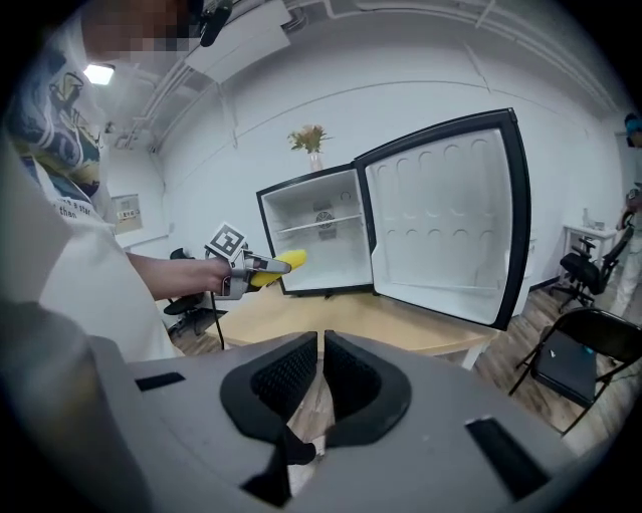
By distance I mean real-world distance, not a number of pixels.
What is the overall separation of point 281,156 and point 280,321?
1.343 m

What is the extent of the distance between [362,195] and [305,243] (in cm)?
42.7

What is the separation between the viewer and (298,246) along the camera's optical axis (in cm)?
80.1

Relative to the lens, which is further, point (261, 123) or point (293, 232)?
point (261, 123)

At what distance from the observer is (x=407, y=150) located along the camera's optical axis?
0.931 ft

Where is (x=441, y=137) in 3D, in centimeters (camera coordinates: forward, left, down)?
(21.2, -24.5, -24.5)

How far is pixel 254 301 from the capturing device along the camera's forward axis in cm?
71.8

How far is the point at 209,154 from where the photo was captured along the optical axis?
4.566 feet

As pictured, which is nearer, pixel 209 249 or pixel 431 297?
pixel 209 249

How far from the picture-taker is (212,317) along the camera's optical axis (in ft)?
6.476

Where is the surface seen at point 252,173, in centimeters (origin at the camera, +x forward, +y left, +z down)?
(130.8, 67.0, -81.9)

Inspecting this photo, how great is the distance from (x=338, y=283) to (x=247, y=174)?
142.6cm

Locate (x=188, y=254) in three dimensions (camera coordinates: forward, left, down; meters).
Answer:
(1.876, 2.015, -0.035)

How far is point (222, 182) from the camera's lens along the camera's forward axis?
1425 millimetres

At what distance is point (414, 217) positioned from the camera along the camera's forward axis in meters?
0.336

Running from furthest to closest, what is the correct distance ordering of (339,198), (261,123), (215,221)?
(215,221)
(261,123)
(339,198)

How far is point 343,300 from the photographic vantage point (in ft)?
1.869

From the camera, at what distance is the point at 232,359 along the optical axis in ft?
0.200

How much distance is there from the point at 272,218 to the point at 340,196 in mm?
325

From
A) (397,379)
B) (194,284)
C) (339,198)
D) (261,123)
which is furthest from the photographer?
(261,123)

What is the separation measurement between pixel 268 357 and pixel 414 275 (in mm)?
423

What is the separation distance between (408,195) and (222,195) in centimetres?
181.9

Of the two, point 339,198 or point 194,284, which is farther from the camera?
point 339,198
